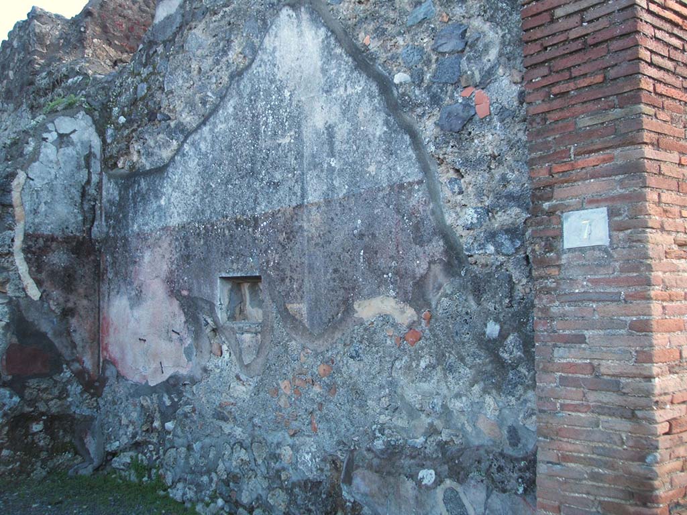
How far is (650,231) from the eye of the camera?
91.9 inches

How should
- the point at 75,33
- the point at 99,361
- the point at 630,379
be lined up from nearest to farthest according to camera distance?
the point at 630,379 → the point at 99,361 → the point at 75,33

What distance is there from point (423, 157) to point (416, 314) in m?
0.73

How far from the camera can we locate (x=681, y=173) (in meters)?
2.48

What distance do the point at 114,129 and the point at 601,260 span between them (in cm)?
379

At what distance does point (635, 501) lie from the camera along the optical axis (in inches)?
89.7

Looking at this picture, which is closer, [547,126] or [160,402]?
[547,126]

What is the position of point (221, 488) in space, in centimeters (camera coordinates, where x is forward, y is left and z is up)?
(398, 72, -137)

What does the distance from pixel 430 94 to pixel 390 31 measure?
44cm

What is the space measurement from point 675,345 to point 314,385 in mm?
1821

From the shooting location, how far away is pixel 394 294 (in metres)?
3.21

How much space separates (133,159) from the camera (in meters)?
4.75

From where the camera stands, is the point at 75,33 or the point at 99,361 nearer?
the point at 99,361

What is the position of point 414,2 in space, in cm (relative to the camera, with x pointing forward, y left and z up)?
(322, -34, 123)

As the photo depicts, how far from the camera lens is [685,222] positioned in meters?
2.47

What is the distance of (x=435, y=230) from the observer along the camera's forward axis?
10.0ft

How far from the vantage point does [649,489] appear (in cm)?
225

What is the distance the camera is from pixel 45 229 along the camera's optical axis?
189 inches

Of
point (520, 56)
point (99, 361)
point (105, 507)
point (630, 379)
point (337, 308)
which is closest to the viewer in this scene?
point (630, 379)

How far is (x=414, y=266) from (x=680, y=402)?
1.24 meters

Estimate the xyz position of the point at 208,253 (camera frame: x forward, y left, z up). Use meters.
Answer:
(4.19, 0.85, 0.03)

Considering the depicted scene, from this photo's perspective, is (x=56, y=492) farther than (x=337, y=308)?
Yes

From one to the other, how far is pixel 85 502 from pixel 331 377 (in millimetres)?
1996
